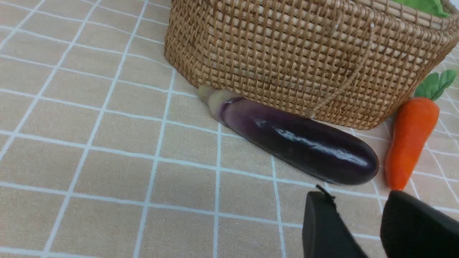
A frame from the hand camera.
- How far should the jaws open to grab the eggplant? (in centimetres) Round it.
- 4 centimeters
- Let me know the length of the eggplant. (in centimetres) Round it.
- 16 centimeters
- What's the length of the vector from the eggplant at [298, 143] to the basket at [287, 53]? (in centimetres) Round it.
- 8 centimeters
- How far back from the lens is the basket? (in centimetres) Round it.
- 27 centimeters
